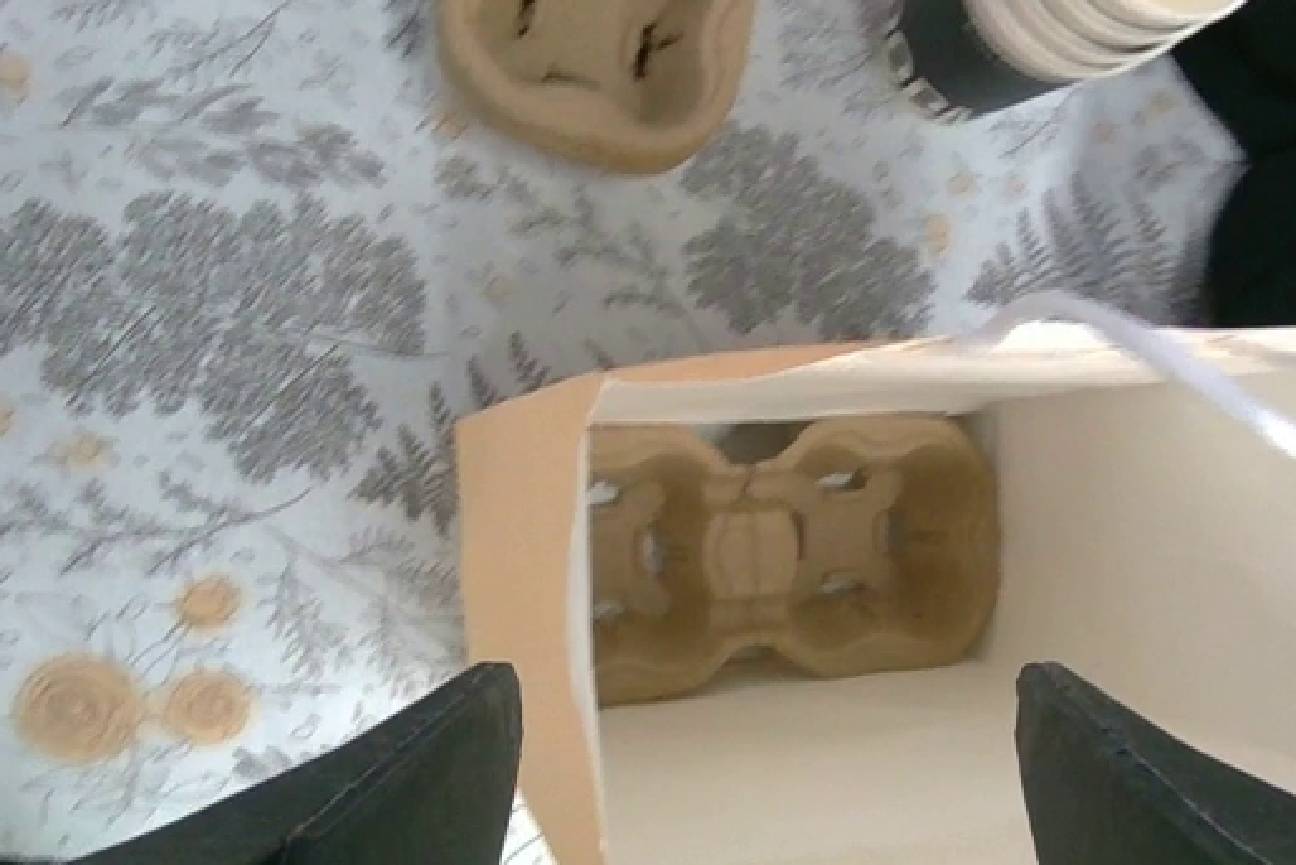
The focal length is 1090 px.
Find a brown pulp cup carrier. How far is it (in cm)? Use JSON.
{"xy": [593, 6], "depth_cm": 41.1}
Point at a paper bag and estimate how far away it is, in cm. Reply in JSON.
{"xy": [1196, 528], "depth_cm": 34.7}
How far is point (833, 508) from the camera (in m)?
0.45
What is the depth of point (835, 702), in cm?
42.5
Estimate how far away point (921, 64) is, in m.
0.45
